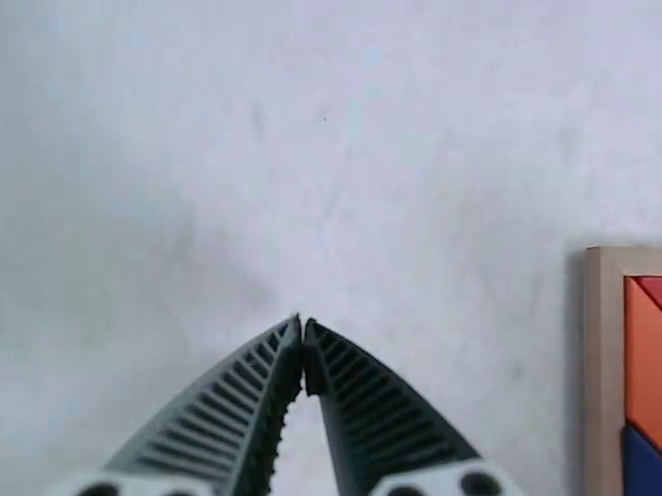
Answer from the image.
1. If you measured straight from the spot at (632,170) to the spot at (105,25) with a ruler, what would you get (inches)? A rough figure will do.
approximately 7 inches
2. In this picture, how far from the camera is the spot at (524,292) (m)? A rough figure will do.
approximately 0.16 meters
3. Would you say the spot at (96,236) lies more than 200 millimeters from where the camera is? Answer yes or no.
no
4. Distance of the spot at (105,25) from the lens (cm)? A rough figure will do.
approximately 15 centimeters
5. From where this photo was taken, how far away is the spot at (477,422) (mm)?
approximately 158 millimeters
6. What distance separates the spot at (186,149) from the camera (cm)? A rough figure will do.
approximately 15 centimeters
